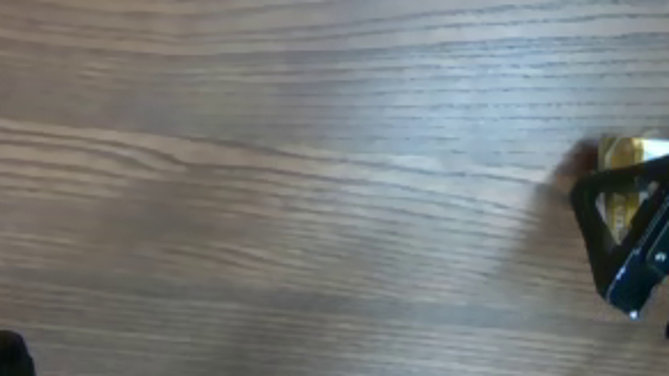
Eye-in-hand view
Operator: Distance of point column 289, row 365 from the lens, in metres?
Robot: approximately 0.385 m
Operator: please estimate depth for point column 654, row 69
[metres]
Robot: approximately 0.380 m
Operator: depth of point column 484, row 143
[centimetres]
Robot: approximately 38.1 cm
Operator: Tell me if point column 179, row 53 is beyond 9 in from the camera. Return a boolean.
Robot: true
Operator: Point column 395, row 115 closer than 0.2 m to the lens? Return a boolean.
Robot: false
